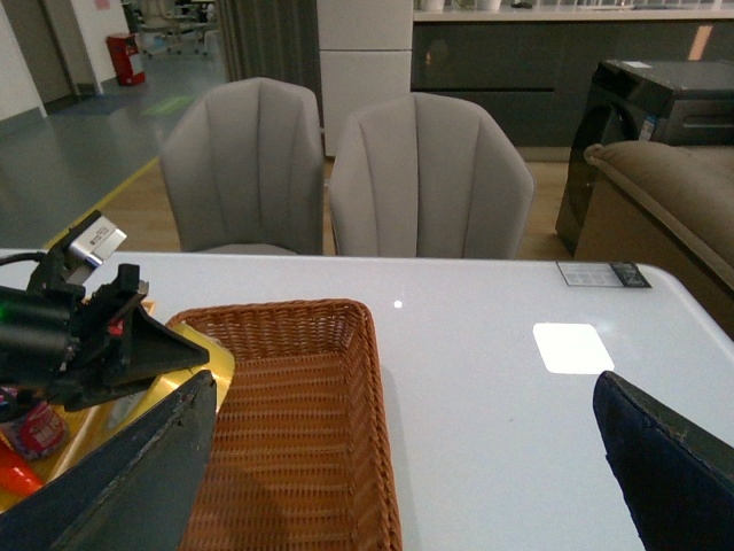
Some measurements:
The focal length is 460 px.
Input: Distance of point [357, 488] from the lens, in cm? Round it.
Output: 41cm
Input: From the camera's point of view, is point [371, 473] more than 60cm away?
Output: no
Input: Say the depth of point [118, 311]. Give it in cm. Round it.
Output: 29cm
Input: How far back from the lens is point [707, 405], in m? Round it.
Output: 0.54m
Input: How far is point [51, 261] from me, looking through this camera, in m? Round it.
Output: 0.29m
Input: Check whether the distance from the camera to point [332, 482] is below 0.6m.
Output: yes
